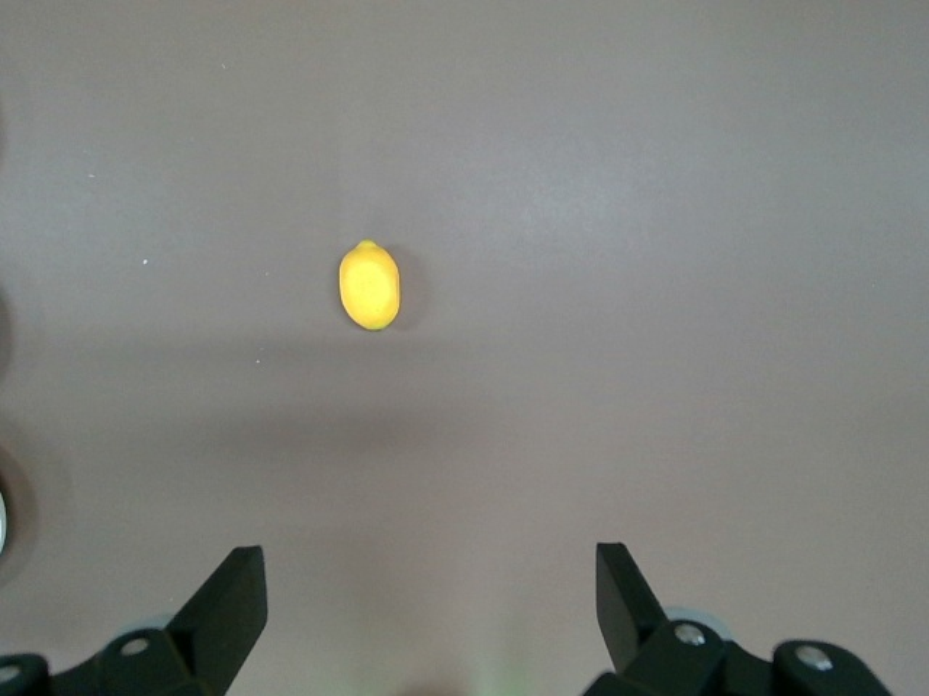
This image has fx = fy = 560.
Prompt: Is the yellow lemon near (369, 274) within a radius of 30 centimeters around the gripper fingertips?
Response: no

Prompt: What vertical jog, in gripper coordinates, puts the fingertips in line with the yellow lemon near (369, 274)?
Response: up 8.8 centimeters

